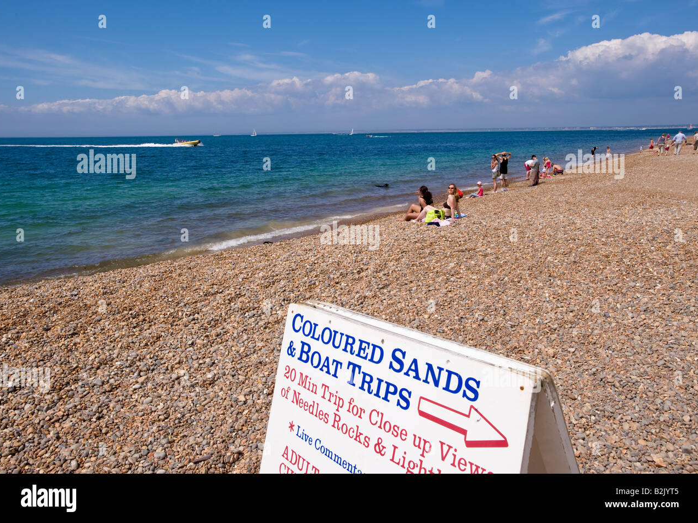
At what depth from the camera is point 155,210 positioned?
76.7ft

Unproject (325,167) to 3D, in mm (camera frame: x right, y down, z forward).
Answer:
(-2646, -10762, 47722)

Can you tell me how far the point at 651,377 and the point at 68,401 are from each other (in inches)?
301

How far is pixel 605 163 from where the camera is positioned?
1419 inches

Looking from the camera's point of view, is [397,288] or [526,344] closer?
[526,344]

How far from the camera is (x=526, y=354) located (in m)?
5.97

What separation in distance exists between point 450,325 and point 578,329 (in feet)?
6.37

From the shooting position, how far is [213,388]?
576 centimetres

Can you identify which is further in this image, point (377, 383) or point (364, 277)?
point (364, 277)

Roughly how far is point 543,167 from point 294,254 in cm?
2500

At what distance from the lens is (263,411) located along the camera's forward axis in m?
5.22

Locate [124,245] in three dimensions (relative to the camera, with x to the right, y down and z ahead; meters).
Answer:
(-8.74, -0.62, 16.19)

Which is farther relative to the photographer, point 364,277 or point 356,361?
point 364,277

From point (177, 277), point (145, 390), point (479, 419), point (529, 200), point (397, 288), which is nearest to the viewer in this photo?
point (479, 419)

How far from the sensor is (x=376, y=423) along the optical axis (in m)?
2.39

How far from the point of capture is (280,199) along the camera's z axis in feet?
85.7

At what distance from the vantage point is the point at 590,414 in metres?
4.69

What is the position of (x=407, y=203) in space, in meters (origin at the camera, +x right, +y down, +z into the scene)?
(3.42, -3.42, 24.46)

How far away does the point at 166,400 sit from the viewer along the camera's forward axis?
220 inches

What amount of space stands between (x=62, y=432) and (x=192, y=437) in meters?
1.68

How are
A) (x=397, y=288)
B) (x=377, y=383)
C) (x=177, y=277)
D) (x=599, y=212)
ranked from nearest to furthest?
(x=377, y=383), (x=397, y=288), (x=177, y=277), (x=599, y=212)

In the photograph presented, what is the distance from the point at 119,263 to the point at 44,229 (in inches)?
311

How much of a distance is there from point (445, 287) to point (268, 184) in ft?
88.3
